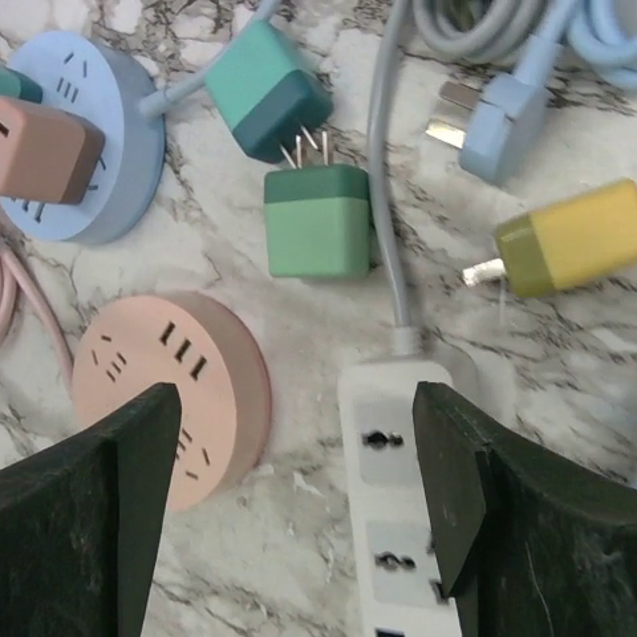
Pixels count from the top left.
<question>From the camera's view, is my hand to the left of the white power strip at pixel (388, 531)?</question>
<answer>yes</answer>
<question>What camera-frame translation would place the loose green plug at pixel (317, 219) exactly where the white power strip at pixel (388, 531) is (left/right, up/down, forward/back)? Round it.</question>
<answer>right by 3 cm; down by 12 cm; back by 1 cm</answer>
